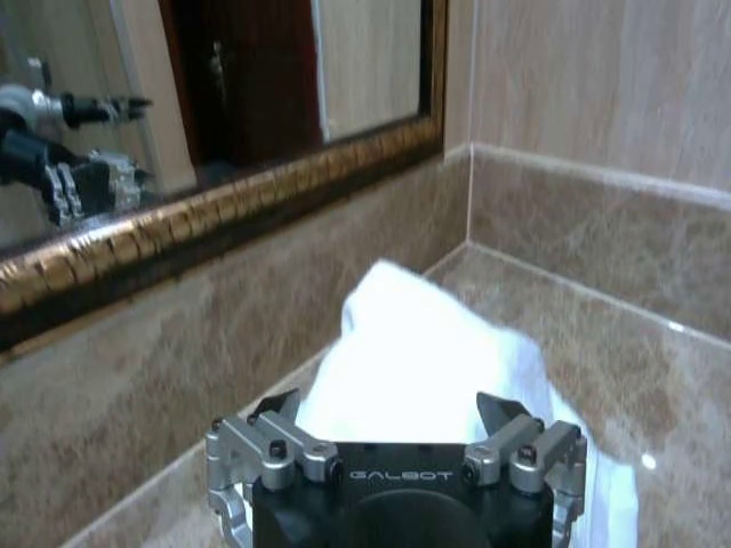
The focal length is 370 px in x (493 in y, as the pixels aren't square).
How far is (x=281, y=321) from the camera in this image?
1.198 ft

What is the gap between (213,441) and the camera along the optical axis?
0.488ft

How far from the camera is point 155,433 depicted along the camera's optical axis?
0.300 metres

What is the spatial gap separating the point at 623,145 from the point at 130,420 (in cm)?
53.7

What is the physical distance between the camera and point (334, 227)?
0.389 meters

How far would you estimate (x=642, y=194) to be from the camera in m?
0.416

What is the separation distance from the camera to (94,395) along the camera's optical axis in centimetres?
26.3

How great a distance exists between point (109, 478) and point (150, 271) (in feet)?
0.417

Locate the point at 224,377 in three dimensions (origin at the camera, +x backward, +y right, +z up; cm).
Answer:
(-33.4, -13.0, -6.8)

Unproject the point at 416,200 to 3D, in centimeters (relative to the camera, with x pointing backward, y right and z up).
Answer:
(-47.7, 6.1, 7.3)

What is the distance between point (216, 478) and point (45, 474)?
0.196 meters

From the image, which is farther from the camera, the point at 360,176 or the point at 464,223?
the point at 464,223

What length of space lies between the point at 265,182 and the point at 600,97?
0.390 metres

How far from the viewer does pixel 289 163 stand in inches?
13.19

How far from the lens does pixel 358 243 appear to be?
41.8 cm

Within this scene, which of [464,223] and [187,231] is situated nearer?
[187,231]

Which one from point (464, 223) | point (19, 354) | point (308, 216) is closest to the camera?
point (19, 354)
